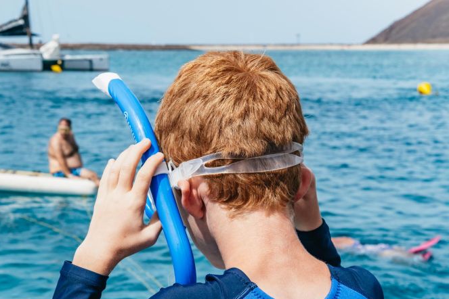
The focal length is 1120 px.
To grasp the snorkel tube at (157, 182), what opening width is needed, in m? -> roughly 0.021 m
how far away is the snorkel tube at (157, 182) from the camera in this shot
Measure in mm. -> roughly 1409 mm
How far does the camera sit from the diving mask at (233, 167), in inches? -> roughly 54.1 in
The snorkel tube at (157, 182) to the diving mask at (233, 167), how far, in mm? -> roughly 100 mm
